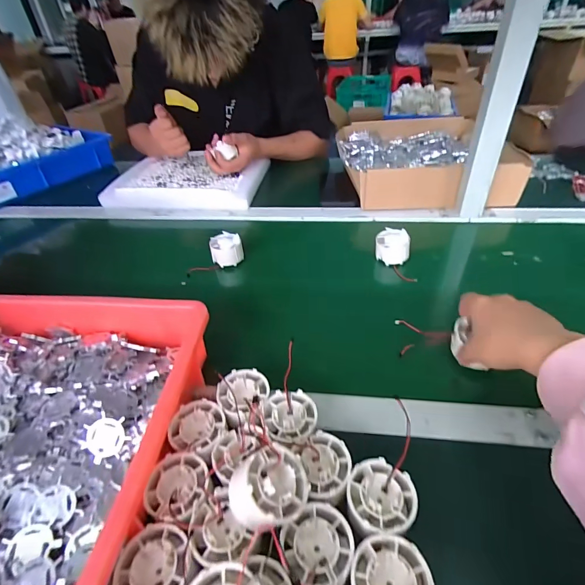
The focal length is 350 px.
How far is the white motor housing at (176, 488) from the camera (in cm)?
29.1
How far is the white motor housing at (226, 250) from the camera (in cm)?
58.7
